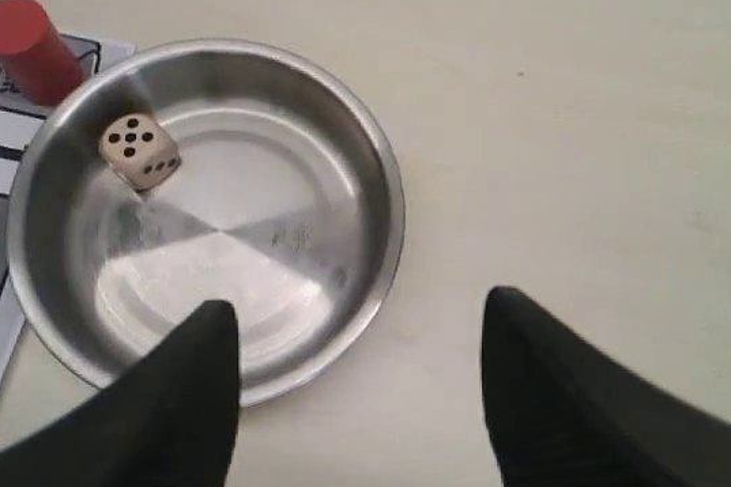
1. Does the die at x=139, y=150 measure wider than 0.02 m across?
Yes.
2. Find the real distance, not the image one, between the steel bowl at x=349, y=144 and the die at x=139, y=150. I need it in m. Leave out the unit.
0.104
